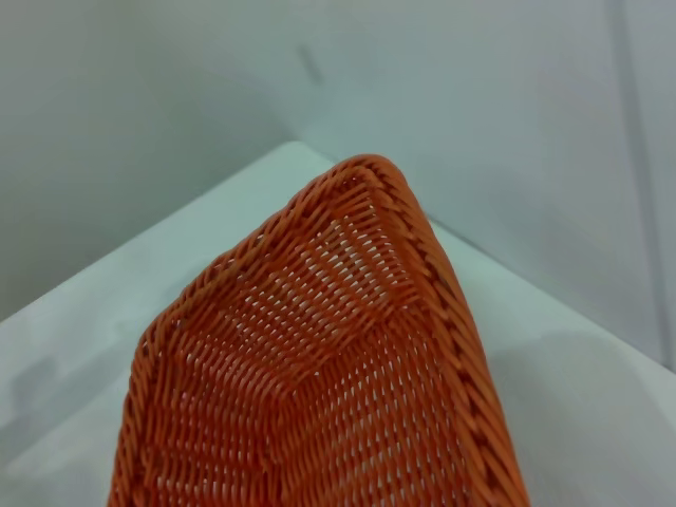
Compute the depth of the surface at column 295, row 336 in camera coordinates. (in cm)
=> 51.4
